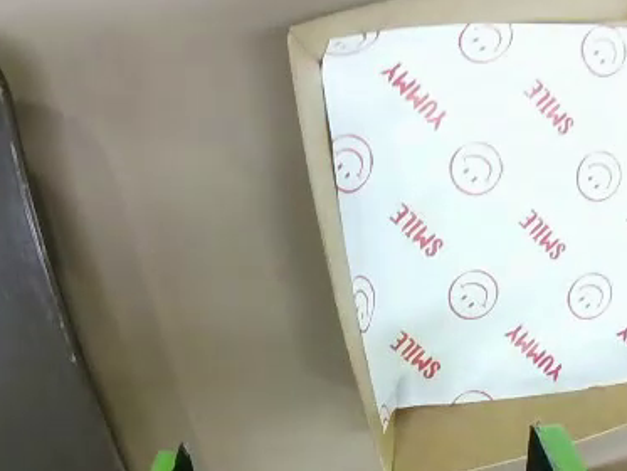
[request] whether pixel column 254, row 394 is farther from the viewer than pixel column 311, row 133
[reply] Yes.
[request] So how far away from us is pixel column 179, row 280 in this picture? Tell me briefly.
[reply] Roughly 19.9 cm.
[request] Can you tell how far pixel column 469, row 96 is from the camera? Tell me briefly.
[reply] Looks like 18.7 cm.
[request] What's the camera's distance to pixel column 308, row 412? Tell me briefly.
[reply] Looks like 21.0 cm.
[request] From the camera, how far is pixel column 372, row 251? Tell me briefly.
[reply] Roughly 19.7 cm.
